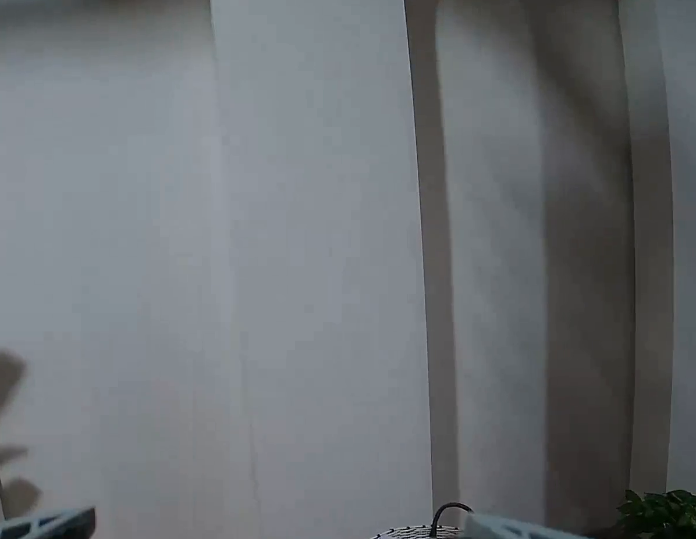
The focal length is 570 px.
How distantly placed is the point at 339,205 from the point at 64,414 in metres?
1.003

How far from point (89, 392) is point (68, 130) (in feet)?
2.481

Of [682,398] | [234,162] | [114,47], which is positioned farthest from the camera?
[682,398]

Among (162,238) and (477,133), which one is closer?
(162,238)

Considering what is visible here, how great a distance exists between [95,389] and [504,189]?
137.7 centimetres

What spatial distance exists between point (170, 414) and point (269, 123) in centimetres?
87.1

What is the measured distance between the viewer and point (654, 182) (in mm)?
1773

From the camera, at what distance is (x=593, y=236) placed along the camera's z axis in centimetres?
187.1

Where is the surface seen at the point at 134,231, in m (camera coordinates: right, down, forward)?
(-0.602, -0.121, 1.579)

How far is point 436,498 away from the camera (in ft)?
5.810

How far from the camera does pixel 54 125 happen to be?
1531 millimetres

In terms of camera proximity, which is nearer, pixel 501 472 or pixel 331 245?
pixel 331 245

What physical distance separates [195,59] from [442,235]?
880mm

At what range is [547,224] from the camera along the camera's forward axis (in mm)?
1838

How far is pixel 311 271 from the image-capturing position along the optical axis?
1501 millimetres

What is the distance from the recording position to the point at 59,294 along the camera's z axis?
5.041 ft

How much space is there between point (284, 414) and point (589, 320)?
3.447ft

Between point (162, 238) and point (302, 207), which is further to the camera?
point (162, 238)

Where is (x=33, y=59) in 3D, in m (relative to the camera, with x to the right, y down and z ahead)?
(-0.868, -0.613, 1.517)

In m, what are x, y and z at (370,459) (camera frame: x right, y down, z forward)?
(0.074, 0.523, 1.544)

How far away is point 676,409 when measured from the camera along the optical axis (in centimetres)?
172.4

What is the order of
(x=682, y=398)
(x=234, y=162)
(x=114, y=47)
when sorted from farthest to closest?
1. (x=682, y=398)
2. (x=114, y=47)
3. (x=234, y=162)

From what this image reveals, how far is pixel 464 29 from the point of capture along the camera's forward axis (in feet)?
5.831
